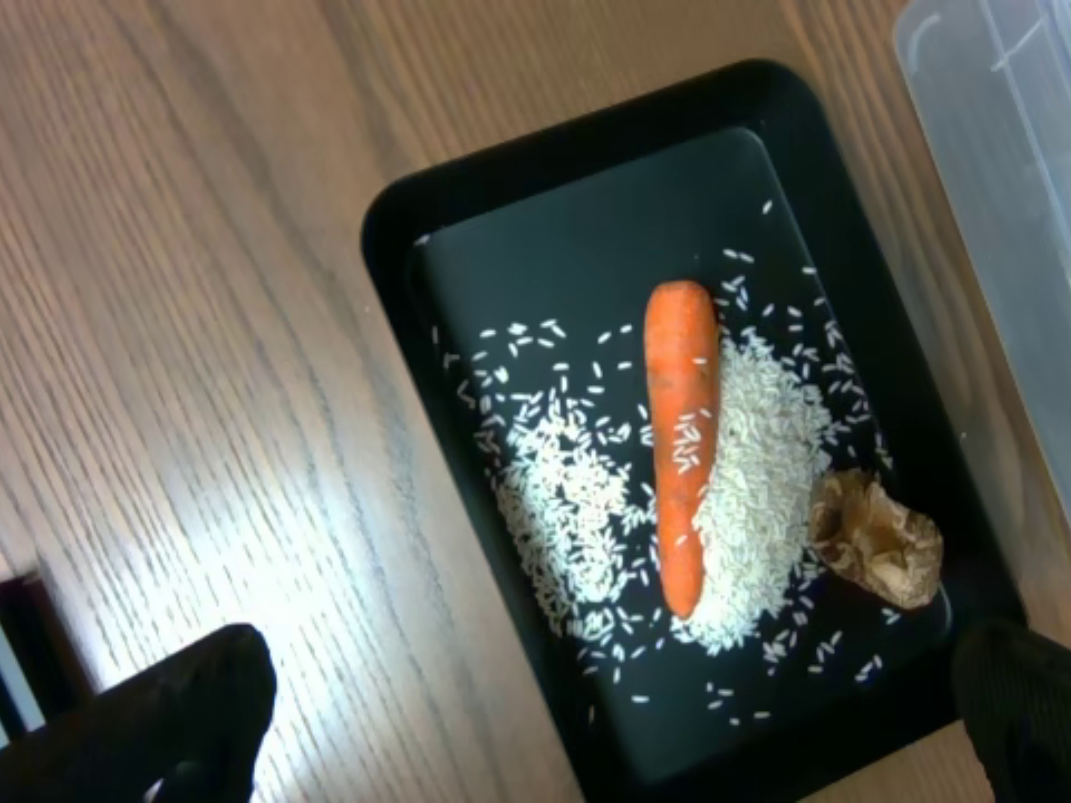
- What's the actual width across the carrot at pixel (683, 333)?
- 1.0 inches
- Distance from the black tray at pixel (534, 233) to the carrot at pixel (683, 333)?
- 3.1 inches
- Can u tell how long the carrot at pixel (683, 333) is
- 5.4 inches
